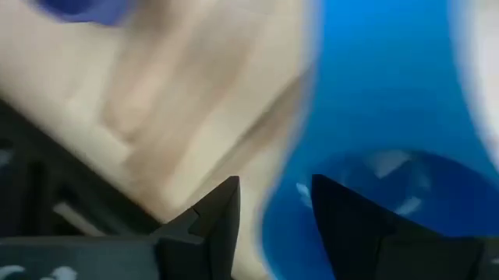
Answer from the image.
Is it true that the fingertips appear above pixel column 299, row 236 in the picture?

yes

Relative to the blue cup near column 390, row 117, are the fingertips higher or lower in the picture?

lower

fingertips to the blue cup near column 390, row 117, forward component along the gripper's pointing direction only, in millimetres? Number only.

17

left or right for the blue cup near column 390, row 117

right

